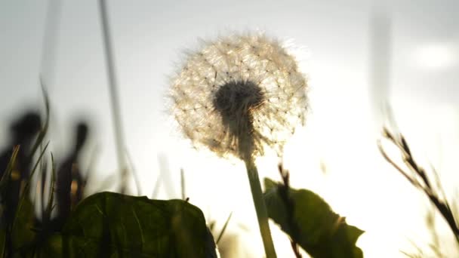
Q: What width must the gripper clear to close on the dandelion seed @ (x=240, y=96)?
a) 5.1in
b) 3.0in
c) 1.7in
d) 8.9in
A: c
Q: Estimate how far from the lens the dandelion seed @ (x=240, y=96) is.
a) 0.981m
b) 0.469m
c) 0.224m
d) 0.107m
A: c
